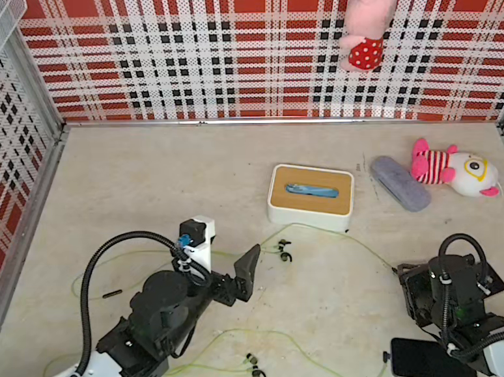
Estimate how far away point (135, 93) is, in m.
1.217
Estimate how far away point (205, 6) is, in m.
1.027
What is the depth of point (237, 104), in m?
1.267
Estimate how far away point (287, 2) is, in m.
1.020
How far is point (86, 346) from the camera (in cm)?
58.3
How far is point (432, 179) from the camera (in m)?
1.070
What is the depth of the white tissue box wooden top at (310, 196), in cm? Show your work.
Edges: (267, 190), (353, 203)
Real size ≈ 18.6 cm
Apparent size = sqrt((353 - 267)^2 + (203 - 190)^2) = 87 px
Focal length ≈ 480 px
Distance from the camera = focal length * real size / apparent size = 480 * 18.6 / 87 = 102.6 cm
